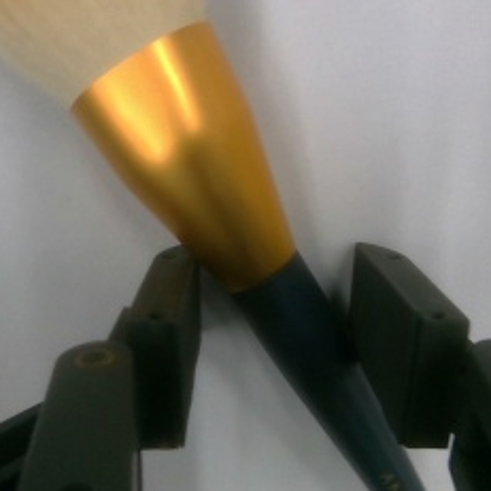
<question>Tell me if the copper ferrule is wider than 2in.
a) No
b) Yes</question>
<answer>a</answer>
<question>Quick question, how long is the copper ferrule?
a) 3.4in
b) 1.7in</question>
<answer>b</answer>
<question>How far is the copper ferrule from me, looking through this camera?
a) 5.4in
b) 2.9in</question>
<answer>b</answer>
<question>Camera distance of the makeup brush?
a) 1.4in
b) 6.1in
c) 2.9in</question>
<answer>c</answer>
